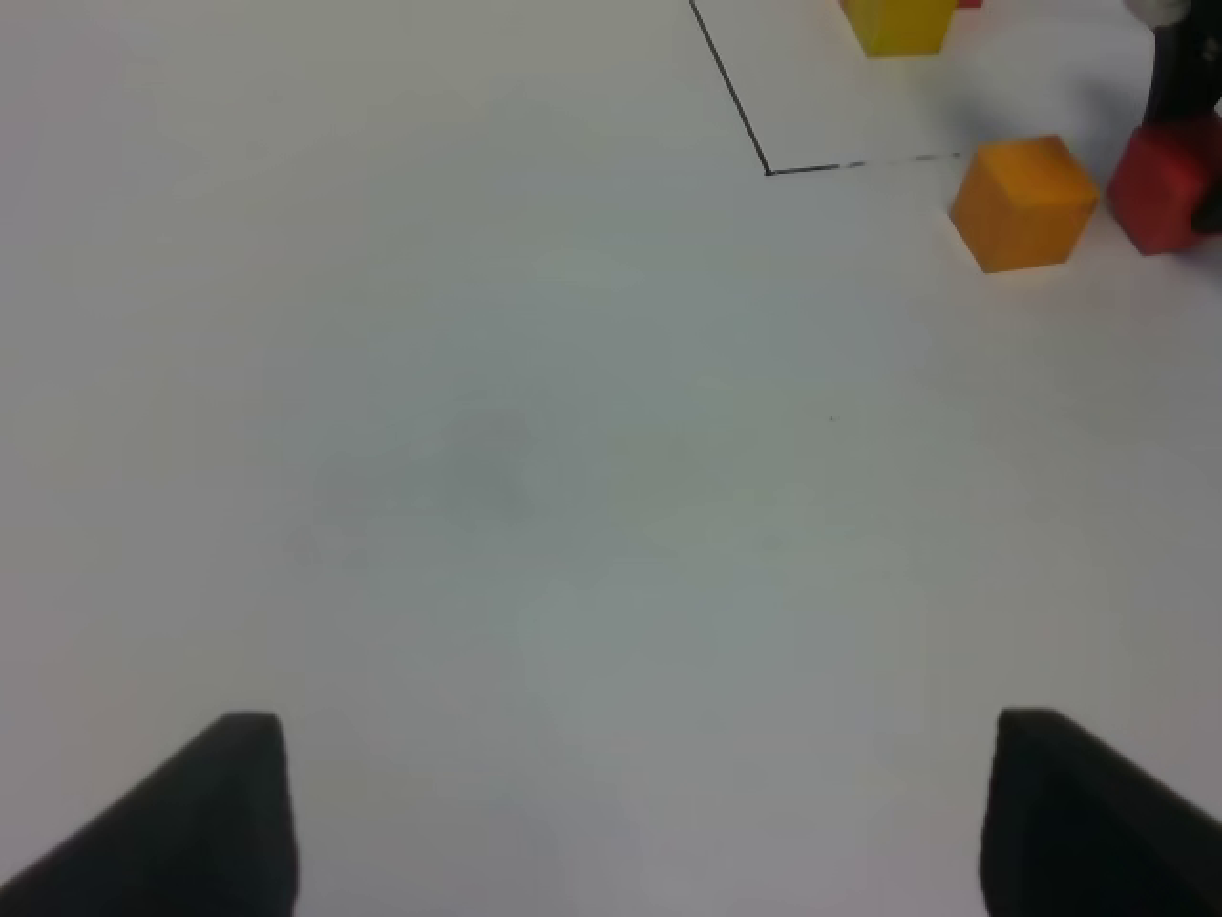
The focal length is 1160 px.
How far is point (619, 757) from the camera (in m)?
0.369
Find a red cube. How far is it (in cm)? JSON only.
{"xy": [1159, 186], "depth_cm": 49.7}
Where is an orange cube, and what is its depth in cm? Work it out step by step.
Pixel: (1026, 201)
Opposite edges: (949, 213), (1099, 193)
Apparent size = sqrt((1099 - 949)^2 + (213 - 193)^2) = 151 px
Actual size ≈ 6.4 cm
Depth = focal length * actual size / apparent size = 1160 * 6.4 / 151 = 49.2 cm
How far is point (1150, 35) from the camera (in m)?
0.616
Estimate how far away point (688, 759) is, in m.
0.370
